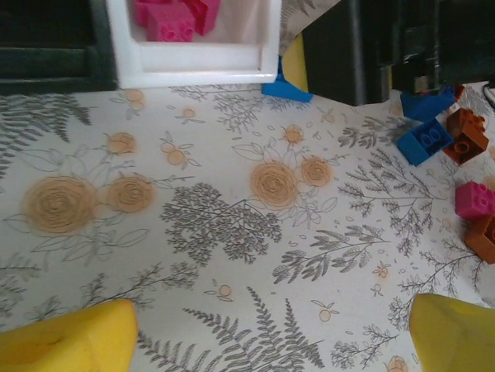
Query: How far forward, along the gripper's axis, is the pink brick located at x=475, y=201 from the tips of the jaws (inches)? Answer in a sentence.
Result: In the gripper's forward direction, the gap from the tips to the pink brick located at x=475, y=201 measures 7.8 in.
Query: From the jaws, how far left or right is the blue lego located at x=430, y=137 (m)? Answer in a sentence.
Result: Compared with the fingertips, the blue lego located at x=430, y=137 sits off to the side by 0.156 m right.
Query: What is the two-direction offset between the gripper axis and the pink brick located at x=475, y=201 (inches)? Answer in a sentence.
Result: To line the gripper up with the pink brick located at x=475, y=201 in its own frame, it should move 7.6 in right and 2.5 in down.
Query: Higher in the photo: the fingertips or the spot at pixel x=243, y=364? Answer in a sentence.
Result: In the photo, the fingertips appear higher than the spot at pixel x=243, y=364.
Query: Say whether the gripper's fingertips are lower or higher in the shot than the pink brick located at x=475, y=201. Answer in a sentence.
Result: The gripper's fingertips are lower in the shot.
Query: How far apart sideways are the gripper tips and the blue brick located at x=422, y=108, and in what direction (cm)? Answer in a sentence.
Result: I need to move sideways to line up with the blue brick located at x=422, y=108, and the move is 16.0 cm right.
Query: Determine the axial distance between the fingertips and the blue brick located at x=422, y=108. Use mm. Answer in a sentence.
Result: The forward distance from the fingertips along the gripper's pointing direction to the blue brick located at x=422, y=108 is 272 mm.
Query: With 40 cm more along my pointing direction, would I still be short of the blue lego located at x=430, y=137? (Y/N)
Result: N.
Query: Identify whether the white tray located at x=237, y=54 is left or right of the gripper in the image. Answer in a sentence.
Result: From the hand's current position, the white tray located at x=237, y=54 is to the left.
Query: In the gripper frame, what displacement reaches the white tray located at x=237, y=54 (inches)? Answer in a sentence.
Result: The fingertips will meet the white tray located at x=237, y=54 after a gripper-frame move of 1.0 in left, 2.4 in up and 7.7 in forward.
